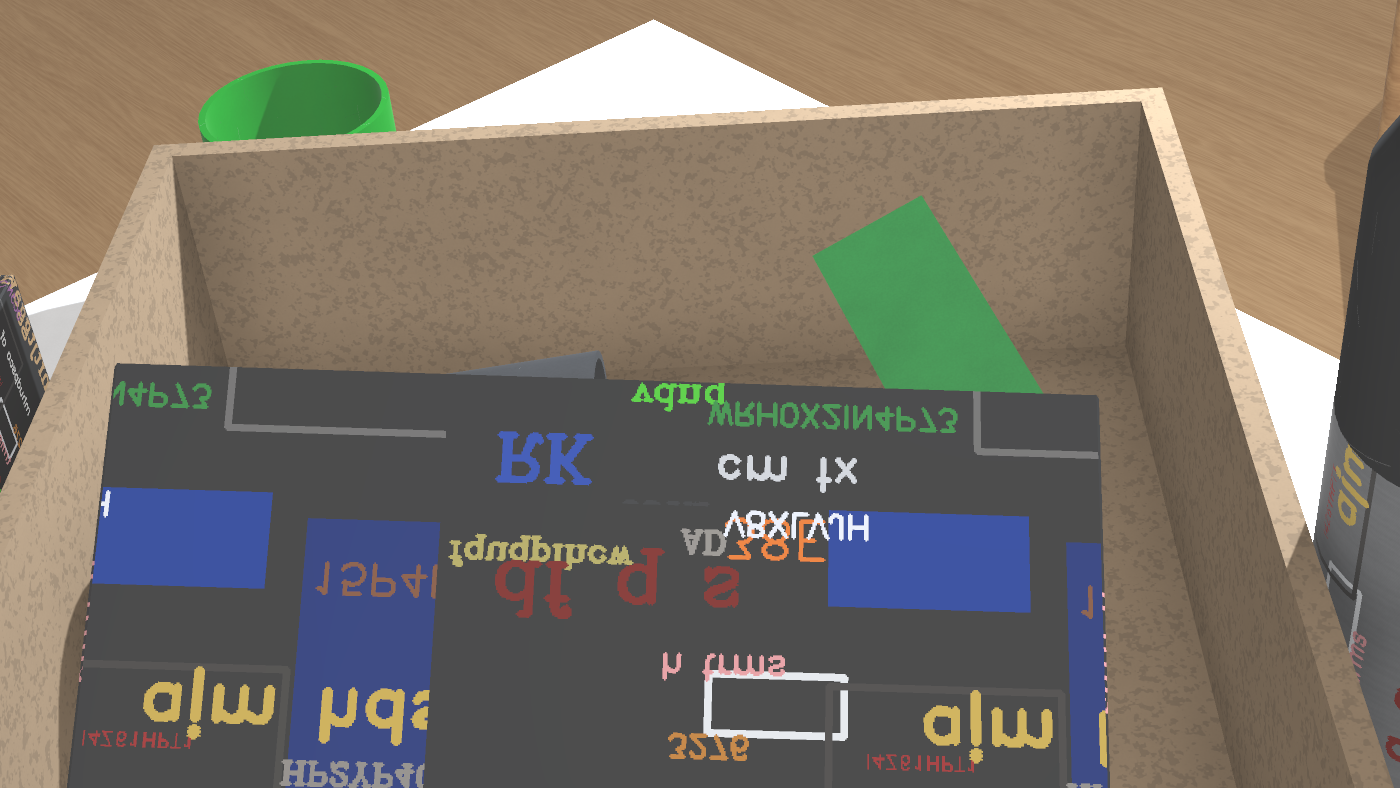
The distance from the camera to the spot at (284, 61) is 2.82 m.
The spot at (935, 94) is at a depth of 2.62 m.
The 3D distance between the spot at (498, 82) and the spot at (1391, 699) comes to 2.24 m.
